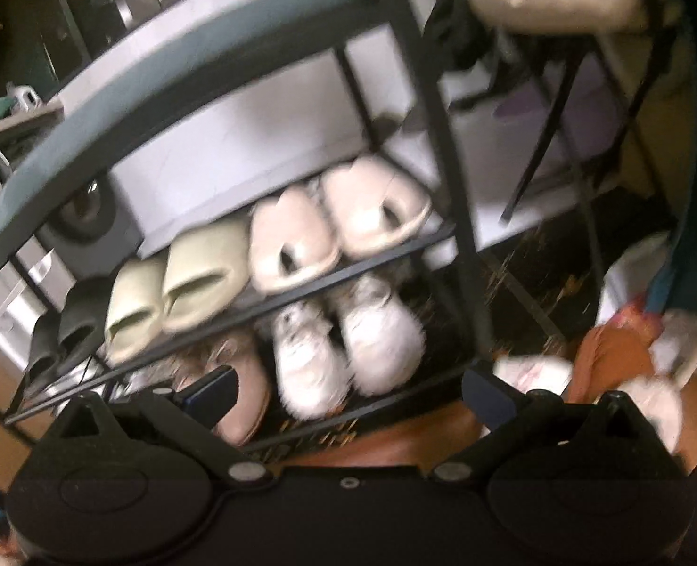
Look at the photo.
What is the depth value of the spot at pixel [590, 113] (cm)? The spot at pixel [590, 113] sits 50.9 centimetres from the camera.
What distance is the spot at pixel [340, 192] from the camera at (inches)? Relative to the camera, the spot at pixel [340, 192] sits at a depth of 13.3 inches.
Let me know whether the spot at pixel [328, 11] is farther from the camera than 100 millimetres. yes
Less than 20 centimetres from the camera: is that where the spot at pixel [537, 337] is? no
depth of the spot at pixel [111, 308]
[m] The spot at pixel [111, 308] sits 0.358 metres from the camera.
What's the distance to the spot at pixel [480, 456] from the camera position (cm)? Relative to the camera, the spot at pixel [480, 456] sits at a depth of 5.9 centimetres.
